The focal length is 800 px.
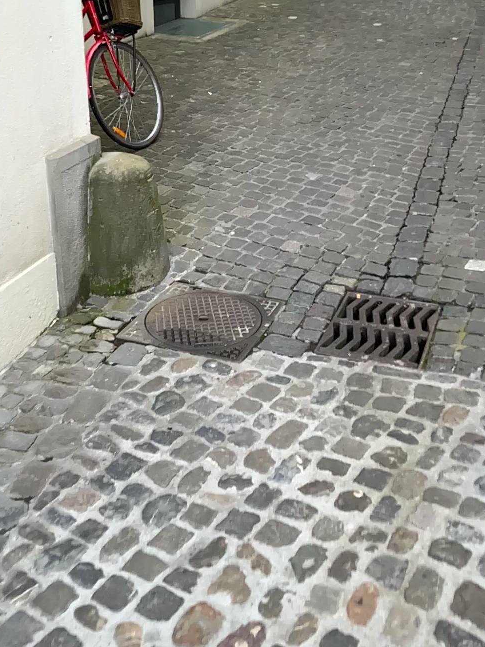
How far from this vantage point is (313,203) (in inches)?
162

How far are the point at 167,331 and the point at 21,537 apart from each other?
1135 mm

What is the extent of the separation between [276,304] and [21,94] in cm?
128

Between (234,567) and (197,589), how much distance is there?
113mm

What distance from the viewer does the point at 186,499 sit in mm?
2223

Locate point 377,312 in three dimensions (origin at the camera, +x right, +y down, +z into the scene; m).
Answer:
(0.54, -0.05, 3.19)

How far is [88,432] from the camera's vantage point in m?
2.51

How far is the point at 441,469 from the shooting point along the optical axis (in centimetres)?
229

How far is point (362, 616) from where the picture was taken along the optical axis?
185 centimetres

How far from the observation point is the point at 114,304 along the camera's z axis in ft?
10.6

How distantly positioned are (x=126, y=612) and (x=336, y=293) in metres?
1.77

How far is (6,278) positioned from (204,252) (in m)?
1.13

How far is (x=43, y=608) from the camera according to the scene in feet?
6.23

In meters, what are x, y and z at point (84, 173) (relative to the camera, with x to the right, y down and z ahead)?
(-0.63, -0.60, 3.14)

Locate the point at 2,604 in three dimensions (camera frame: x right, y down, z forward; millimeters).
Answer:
(-561, 654, 1911)

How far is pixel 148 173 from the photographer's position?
11.9 ft

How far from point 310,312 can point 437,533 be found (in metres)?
1.28

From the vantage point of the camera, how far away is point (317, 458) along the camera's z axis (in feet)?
7.76
